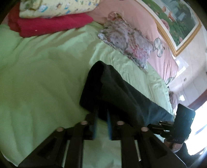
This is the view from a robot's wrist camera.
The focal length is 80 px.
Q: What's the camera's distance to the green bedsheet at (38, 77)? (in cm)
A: approximately 11.0cm
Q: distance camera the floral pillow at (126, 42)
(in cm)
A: approximately 43.5cm
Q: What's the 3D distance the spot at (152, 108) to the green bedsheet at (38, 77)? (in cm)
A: approximately 38.8cm
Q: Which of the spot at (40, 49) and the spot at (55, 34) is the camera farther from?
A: the spot at (55, 34)
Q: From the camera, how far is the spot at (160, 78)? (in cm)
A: approximately 76.6cm
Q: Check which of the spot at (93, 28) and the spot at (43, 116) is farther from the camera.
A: the spot at (93, 28)
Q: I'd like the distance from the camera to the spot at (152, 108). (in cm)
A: approximately 28.2cm
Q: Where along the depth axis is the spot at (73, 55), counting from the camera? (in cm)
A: approximately 19.4cm
